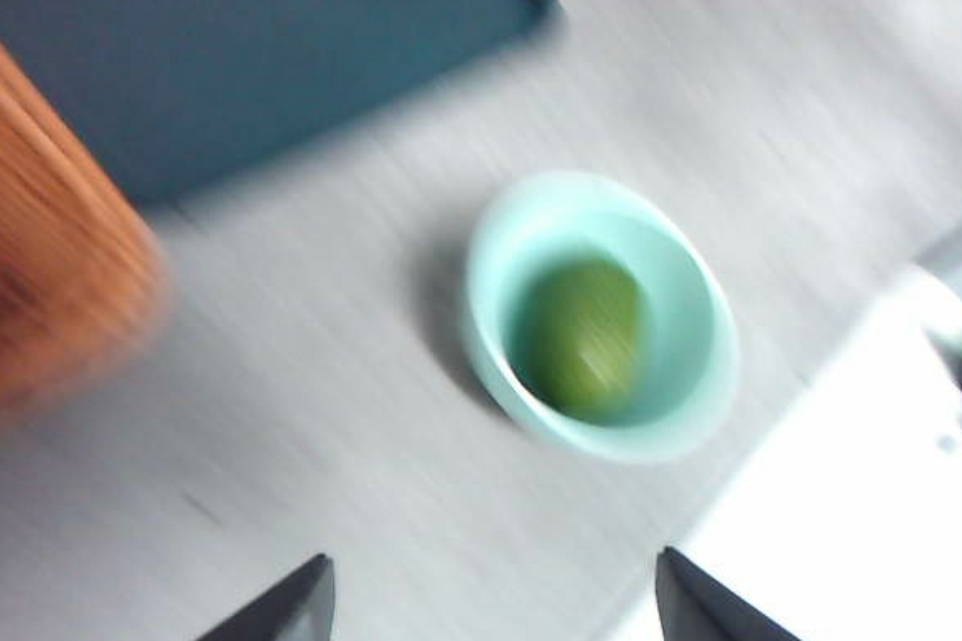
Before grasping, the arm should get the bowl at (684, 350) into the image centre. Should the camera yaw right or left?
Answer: right
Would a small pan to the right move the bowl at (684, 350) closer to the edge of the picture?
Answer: no
